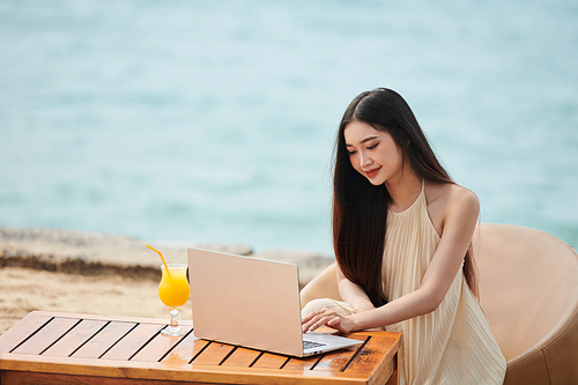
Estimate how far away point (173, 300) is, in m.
4.84
